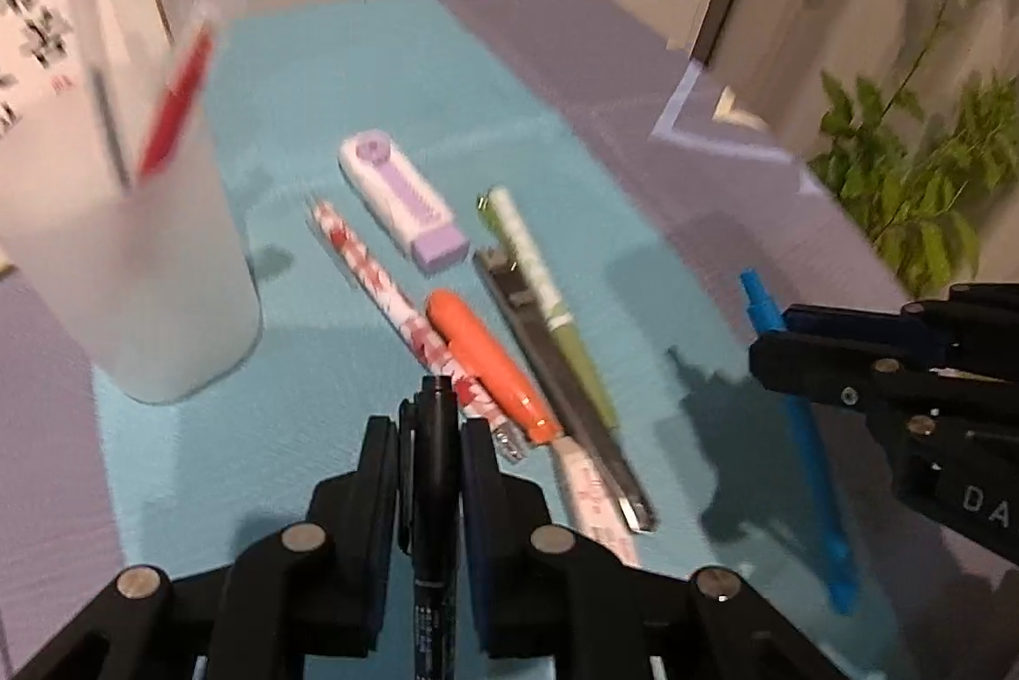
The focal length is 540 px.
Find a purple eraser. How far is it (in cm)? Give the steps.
Position in the image: (443, 246)
Opposite edges: (414, 259), (466, 237)
Apparent size = sqrt((466 - 414)^2 + (259 - 237)^2) = 56 px
True size ≈ 2.3 cm
Distance from the camera = focal length * true size / apparent size = 540 * 2.3 / 56 = 22.2 cm
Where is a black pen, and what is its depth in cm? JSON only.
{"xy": [434, 533], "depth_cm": 10.3}
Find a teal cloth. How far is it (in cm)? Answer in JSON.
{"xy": [209, 473], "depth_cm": 16.5}
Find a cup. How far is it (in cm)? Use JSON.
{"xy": [145, 274], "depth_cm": 13.0}
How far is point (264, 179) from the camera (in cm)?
24.4
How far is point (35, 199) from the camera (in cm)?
11.0
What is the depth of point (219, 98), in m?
0.28
